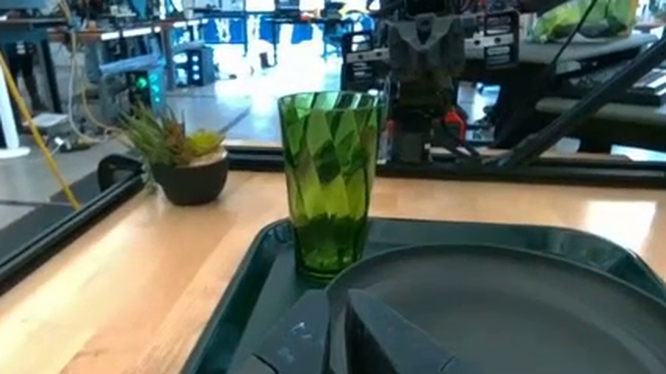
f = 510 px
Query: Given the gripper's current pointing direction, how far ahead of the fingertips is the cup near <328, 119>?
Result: 31.9 cm
